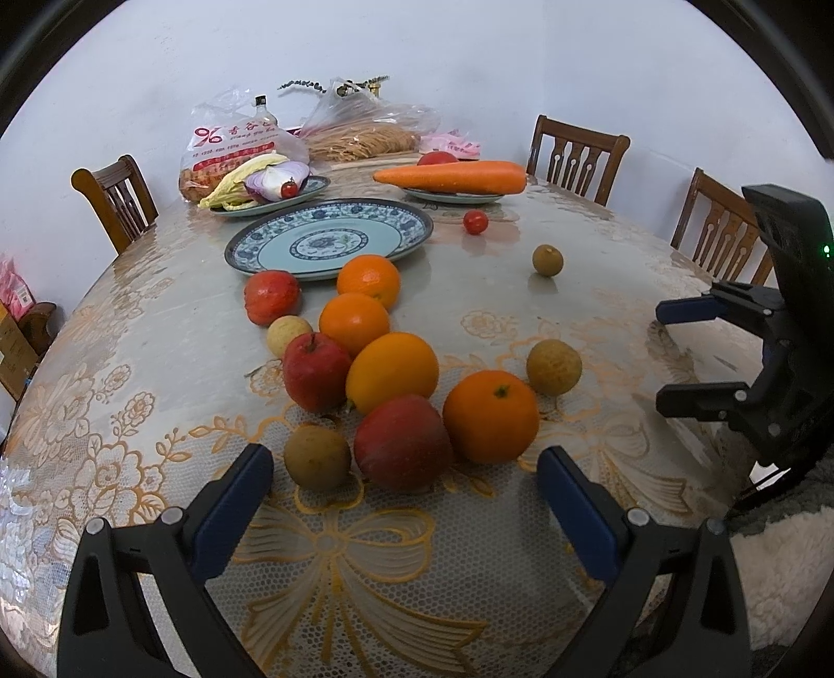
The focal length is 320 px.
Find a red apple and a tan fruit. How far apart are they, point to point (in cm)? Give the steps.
Red apple: pixel (403, 441), depth ≈ 9.2 cm
Tan fruit: pixel (317, 457), depth ≈ 9.7 cm
Offset across the image ≈ 2.9 cm
Depth offset = 9.7 - 9.2 = 0.5 cm
Distance = √(offset across the image² + depth offset²) = √(2.9² + 0.5²) = 2.9 cm
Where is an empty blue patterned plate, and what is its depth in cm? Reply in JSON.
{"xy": [330, 241], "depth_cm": 25.8}
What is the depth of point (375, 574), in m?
0.085
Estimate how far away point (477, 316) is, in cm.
18.5
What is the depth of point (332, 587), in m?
0.081
